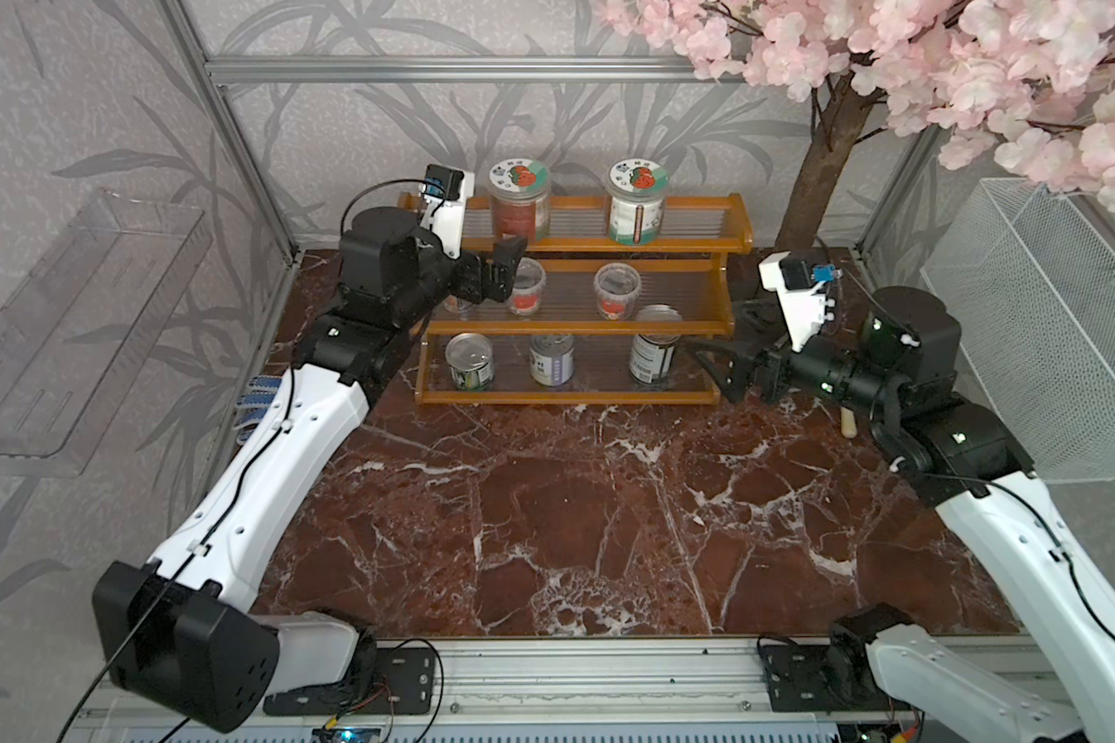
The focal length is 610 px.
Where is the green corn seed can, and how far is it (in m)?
(468, 354), 0.974 m
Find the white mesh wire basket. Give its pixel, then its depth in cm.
(1083, 359), 63.0 cm
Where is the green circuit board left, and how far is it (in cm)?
(332, 742), 71.1 cm
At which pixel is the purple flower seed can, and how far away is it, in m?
(552, 356), 0.957 m
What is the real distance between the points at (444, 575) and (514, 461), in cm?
18.8
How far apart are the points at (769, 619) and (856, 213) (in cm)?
79.1
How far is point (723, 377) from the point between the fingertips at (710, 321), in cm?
7.7
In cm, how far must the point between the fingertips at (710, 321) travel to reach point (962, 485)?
27.7
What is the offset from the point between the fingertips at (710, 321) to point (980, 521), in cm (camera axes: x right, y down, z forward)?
14.5, 14.0, -21.8
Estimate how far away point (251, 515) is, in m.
0.431
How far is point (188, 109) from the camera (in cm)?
95.6
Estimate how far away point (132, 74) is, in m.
0.829
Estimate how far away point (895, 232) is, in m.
1.193
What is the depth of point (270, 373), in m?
1.041
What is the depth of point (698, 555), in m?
0.852
